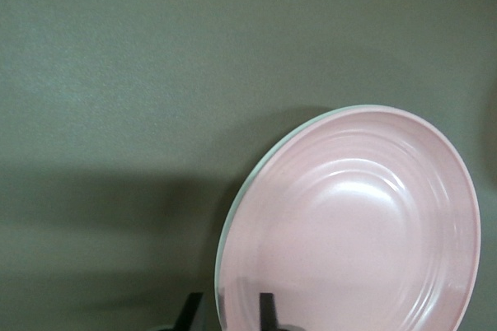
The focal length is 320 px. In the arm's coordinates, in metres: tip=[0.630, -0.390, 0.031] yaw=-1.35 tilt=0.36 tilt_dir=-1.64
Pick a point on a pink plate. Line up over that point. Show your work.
Pink plate: pixel (352, 224)
Where the gripper would land: (221, 293)
Gap right in the image ~ 0.095 m
Gap up in the image ~ 0.027 m
Image right, in the arm's axes = (cos(yaw), sin(yaw)) = (cos(-1.35), sin(-1.35)) = (0.219, -0.976)
Image up, in the arm's axes = (-sin(yaw), cos(yaw)) = (0.976, 0.219)
Move = gap right * image right + gap up * image up = 0.095 * (0.219, -0.976) + 0.027 * (0.976, 0.219) = (0.047, -0.087) m
Goal = tip + move = (0.630, -0.390) + (0.047, -0.087) = (0.677, -0.477) m
Distance to move = sqrt(0.047**2 + (-0.087)**2) = 0.099 m
Lined up before moving (within 0.02 m)? 0.099 >= 0.02, so no
